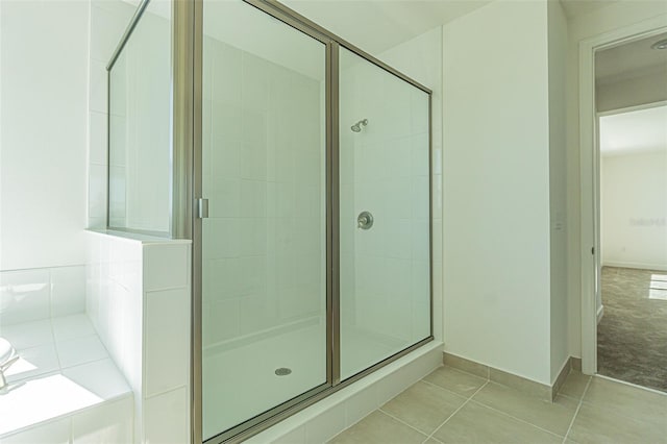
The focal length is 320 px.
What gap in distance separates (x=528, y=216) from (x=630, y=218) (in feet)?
20.9

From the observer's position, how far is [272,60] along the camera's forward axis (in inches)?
68.8

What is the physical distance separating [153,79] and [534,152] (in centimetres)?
194

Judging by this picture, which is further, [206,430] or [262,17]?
[262,17]

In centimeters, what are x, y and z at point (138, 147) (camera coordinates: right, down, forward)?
(-86, -33, 139)

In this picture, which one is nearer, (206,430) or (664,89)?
(206,430)

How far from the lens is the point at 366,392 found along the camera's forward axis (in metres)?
1.59

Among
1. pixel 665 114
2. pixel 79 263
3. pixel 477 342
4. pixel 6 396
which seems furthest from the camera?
pixel 665 114

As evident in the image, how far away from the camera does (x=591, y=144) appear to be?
6.89 feet

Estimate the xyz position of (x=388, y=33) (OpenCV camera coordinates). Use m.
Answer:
(0.39, -1.36, 2.28)

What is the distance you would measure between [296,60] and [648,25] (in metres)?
2.13

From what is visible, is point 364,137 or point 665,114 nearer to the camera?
point 364,137

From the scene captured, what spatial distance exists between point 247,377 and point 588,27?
299 cm

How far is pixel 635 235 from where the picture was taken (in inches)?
242

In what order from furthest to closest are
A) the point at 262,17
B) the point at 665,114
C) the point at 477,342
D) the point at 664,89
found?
the point at 665,114 > the point at 664,89 > the point at 477,342 > the point at 262,17

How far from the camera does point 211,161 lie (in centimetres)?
126

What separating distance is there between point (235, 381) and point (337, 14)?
2.22 metres

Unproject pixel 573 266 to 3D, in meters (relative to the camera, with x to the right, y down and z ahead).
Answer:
(1.63, 0.30, 2.15)

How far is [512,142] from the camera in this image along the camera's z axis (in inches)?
74.4

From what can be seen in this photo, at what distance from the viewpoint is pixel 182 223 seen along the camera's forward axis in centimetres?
106

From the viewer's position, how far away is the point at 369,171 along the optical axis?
2.01 m

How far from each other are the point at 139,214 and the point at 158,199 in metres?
0.26

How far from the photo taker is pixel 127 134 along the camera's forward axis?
1.51 metres
